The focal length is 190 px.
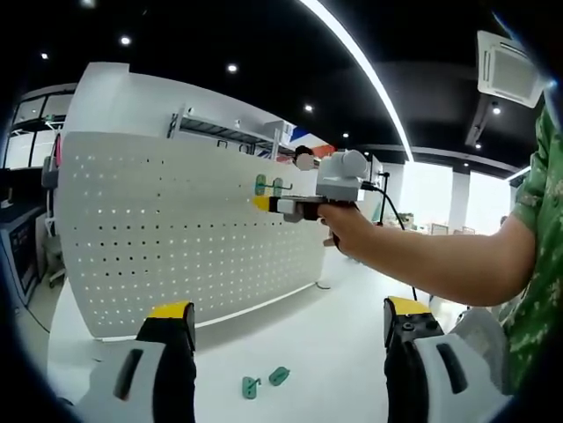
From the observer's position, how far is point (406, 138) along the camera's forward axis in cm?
310.1

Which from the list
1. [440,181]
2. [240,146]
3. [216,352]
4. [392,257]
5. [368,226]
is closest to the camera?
[392,257]

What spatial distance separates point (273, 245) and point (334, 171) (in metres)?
0.26

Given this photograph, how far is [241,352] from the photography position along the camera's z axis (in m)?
0.28

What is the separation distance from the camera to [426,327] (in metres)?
0.06

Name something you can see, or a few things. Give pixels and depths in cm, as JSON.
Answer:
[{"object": "table", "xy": [334, 352], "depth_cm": 30.5}, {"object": "pegboard", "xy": [158, 228], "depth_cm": 25.0}]

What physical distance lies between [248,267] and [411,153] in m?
5.13

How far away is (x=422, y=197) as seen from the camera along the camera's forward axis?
4289 millimetres

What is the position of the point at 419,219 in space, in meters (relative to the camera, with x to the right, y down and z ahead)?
(3.788, 0.108, 4.322)

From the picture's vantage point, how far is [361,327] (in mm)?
393

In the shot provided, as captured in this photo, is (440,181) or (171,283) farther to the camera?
(440,181)

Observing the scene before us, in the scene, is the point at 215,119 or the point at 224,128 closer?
the point at 224,128

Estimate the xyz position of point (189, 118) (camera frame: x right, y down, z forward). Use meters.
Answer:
(-1.115, -1.125, 1.729)

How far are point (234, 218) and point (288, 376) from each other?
31.9cm

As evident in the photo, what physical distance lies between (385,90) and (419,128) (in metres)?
2.03

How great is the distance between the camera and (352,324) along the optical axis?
15.96 inches

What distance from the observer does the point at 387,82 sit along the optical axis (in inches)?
76.33

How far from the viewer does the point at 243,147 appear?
2981 millimetres
